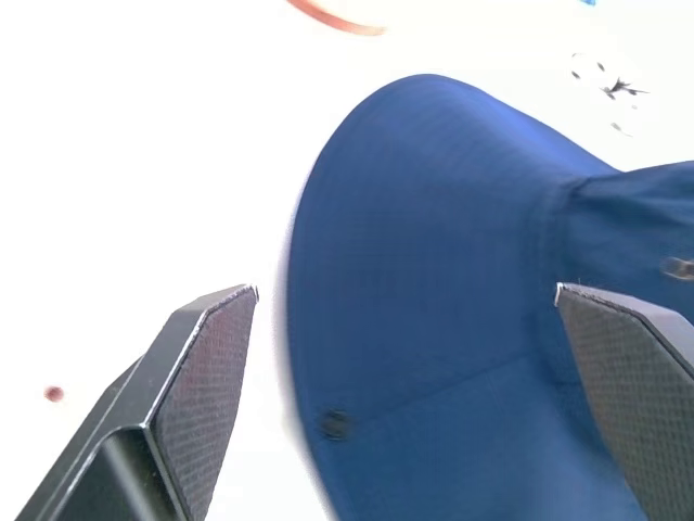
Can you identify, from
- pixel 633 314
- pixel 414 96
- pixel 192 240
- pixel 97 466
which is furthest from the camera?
pixel 414 96

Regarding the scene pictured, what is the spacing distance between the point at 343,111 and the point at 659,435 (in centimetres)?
21.7

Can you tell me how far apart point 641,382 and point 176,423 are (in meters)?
0.077

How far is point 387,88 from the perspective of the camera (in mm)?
275

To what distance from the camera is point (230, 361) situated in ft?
0.275

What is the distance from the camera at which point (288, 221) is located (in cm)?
19.2

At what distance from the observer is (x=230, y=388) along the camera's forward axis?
0.273 feet

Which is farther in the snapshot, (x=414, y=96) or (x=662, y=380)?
(x=414, y=96)

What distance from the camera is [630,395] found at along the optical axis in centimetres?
7.6

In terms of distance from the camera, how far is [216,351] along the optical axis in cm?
7.7

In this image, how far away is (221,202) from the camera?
18.3cm

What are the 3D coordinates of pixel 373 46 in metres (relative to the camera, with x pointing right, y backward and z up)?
(0.023, -0.297, 0.150)

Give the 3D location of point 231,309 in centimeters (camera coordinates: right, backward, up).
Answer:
(-2.2, -8.5, -1.0)

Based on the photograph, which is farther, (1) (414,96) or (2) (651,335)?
(1) (414,96)

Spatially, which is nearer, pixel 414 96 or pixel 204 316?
pixel 204 316

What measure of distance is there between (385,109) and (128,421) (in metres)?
0.238

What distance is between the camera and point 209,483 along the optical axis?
72 mm

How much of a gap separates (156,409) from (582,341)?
85 mm

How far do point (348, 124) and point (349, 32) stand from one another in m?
0.094

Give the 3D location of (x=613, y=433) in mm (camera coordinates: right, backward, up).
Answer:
(52, -81, -33)

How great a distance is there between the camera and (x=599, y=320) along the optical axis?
3.39 inches

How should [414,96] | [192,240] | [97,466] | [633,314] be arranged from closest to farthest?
[97,466]
[633,314]
[192,240]
[414,96]
